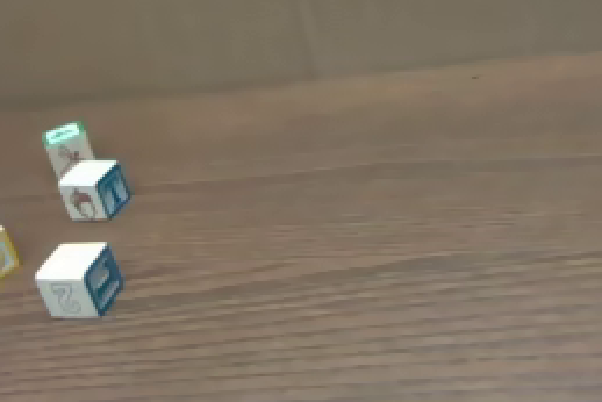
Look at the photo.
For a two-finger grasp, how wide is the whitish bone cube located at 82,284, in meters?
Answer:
0.046 m.
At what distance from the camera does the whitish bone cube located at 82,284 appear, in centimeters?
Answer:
40.1 cm.
